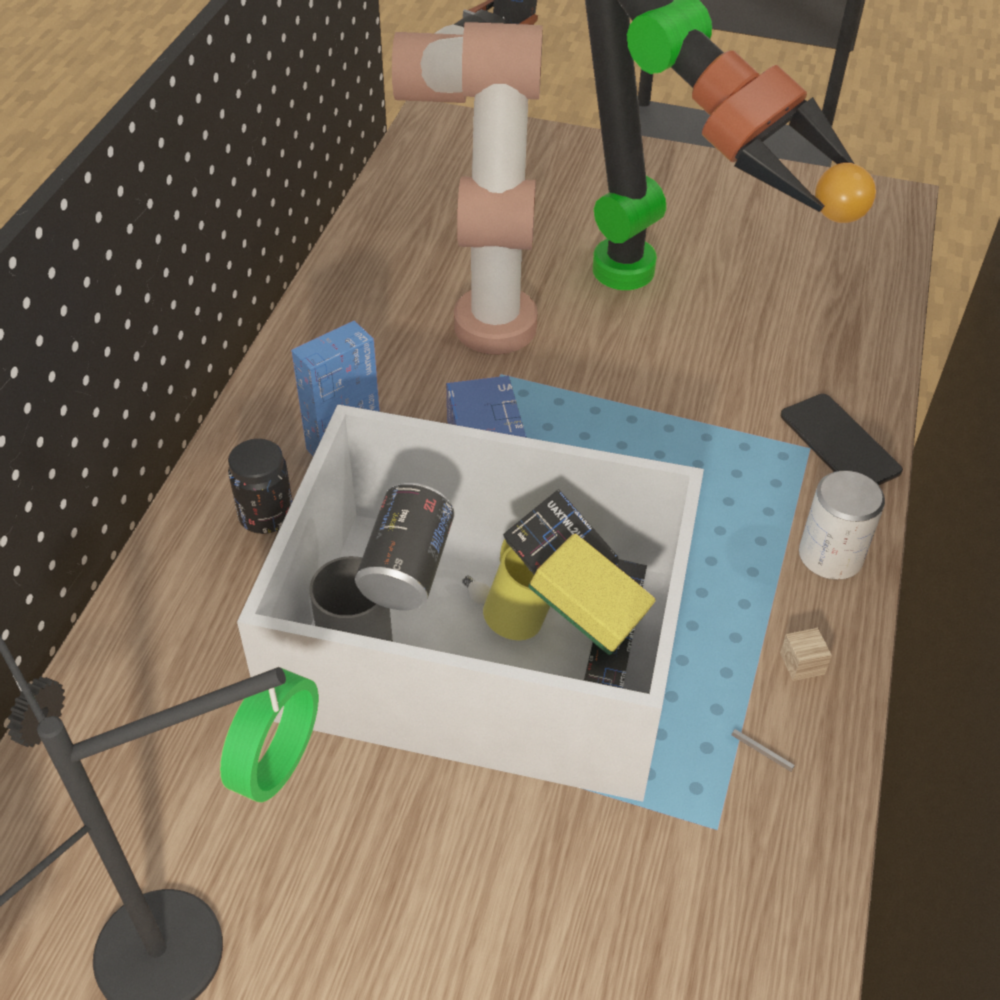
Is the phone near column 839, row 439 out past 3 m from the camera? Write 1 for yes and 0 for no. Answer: 0
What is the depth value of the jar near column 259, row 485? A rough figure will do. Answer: 1.4 m
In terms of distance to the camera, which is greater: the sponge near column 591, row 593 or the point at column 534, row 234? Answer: the point at column 534, row 234
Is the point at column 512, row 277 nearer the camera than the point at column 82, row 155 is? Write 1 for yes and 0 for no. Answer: 0
